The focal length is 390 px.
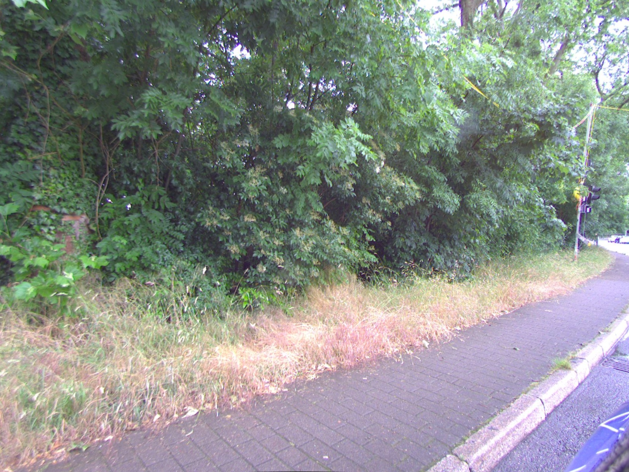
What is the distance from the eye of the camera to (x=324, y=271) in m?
6.28

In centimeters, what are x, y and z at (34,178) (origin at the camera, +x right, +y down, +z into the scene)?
(-272, -54, 368)

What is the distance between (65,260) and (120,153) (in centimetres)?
169

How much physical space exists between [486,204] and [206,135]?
15.6 ft

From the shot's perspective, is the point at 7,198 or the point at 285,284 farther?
the point at 285,284

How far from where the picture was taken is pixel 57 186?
3.85 m

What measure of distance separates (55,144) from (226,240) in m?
1.98

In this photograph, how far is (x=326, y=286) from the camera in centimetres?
627

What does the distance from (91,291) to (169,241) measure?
3.34ft

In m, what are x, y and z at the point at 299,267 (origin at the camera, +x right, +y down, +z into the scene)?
(-0.20, 0.40, 5.13)

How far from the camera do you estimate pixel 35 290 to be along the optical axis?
3077mm

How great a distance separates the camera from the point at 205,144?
4702 millimetres

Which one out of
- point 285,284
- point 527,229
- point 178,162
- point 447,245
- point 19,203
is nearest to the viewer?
point 19,203

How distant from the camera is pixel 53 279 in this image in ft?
10.1

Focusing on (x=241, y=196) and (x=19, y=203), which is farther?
(x=241, y=196)

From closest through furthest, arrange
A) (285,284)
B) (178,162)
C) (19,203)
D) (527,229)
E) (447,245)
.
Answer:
(19,203), (178,162), (285,284), (447,245), (527,229)

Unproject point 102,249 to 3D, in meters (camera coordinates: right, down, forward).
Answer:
(-2.19, 0.13, 3.95)

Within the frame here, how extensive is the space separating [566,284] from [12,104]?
36.9 feet

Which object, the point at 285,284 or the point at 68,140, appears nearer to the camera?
the point at 68,140

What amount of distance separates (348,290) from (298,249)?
2.30m

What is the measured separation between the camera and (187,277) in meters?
4.38

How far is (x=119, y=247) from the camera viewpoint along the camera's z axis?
4101 mm

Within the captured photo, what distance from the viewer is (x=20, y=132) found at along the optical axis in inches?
146
